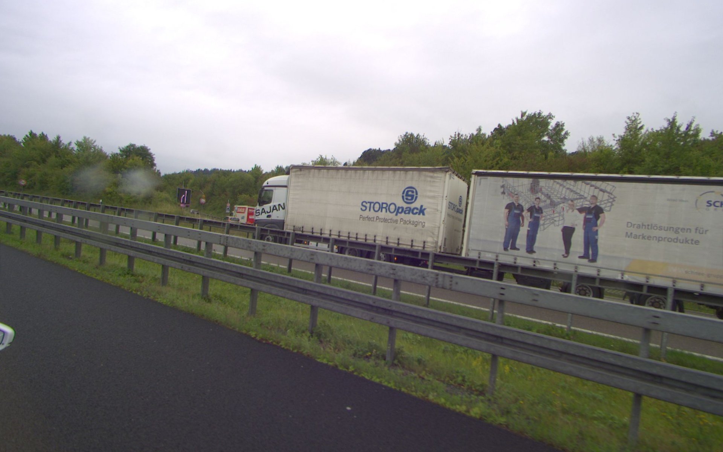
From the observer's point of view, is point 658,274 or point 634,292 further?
point 658,274

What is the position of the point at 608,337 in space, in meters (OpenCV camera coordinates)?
(4.48, 1.78, 6.78)

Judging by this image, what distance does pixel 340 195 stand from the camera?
53.1 ft

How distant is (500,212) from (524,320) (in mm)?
5967

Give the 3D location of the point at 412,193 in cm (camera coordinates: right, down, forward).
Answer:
(191, -160, 1446)

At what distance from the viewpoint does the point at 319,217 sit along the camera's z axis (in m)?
16.7

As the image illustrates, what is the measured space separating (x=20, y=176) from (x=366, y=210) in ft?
228

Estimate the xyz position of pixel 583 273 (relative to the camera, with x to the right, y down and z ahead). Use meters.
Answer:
(3.92, 0.64, 6.61)

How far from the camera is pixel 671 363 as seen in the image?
5.74 m

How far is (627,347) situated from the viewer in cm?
613

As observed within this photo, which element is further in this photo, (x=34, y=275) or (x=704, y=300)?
(x=34, y=275)

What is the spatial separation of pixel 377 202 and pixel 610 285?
9.77 m

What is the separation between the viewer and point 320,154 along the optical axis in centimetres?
6778

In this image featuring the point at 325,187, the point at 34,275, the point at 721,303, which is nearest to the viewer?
the point at 721,303

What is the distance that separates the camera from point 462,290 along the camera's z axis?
14.0ft

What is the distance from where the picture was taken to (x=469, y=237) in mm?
14894

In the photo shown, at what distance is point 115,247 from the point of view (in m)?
7.92

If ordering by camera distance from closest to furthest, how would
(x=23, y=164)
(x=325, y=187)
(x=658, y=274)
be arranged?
(x=658, y=274) → (x=325, y=187) → (x=23, y=164)

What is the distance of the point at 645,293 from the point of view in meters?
6.09

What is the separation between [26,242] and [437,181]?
13.3 m

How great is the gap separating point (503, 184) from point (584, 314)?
9.77m

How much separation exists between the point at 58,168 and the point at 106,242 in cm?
6705

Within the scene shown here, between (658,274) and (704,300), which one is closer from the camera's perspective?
(704,300)
